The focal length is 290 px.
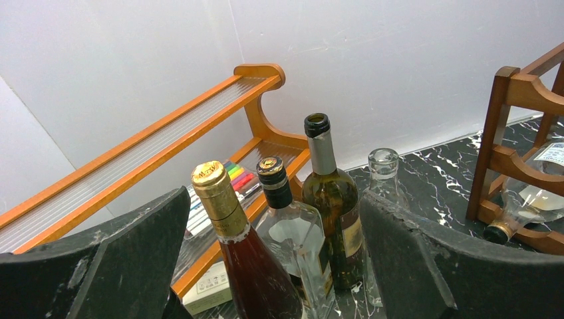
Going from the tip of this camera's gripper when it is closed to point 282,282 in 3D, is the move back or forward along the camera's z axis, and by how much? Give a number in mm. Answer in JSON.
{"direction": "forward", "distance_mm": 154}

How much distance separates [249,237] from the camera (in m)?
0.26

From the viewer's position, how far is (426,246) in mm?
84

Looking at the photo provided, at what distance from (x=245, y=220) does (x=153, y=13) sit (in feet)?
1.42

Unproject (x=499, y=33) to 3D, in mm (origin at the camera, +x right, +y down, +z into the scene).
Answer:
(469, -271, 597)

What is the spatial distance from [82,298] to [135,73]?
1.816ft

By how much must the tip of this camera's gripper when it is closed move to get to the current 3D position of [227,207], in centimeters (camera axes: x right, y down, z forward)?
(-3.8, 1.8, 8.2)

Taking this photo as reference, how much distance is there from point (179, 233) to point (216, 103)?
0.33 metres

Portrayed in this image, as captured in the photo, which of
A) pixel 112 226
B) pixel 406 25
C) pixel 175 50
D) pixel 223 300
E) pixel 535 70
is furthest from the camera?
pixel 406 25

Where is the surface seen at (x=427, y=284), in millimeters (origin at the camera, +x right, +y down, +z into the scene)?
(44, 35, 82)

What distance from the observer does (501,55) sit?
0.62 m

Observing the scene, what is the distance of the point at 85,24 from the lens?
0.48 m

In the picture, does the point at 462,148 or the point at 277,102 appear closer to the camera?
the point at 277,102

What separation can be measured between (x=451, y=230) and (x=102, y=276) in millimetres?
105

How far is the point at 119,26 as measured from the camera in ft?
1.62

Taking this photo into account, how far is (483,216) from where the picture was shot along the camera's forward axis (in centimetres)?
48.4

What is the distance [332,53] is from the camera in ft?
1.88

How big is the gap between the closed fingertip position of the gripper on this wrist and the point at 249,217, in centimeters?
26.5

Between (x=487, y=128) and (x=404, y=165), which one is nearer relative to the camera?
(x=487, y=128)

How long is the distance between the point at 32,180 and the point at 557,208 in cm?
88.9

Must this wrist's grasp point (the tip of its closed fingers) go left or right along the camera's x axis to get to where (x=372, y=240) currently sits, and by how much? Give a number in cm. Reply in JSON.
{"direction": "right", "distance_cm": 4.5}

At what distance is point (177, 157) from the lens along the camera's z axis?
25.26 inches

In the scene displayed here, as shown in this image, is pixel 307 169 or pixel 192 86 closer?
pixel 192 86

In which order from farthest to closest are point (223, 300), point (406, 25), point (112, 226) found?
point (406, 25) → point (223, 300) → point (112, 226)

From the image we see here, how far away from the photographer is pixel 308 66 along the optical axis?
22.84 inches

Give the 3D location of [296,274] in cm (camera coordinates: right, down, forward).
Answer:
(2.3, 13.2, 33.9)

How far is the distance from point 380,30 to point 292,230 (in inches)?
17.92
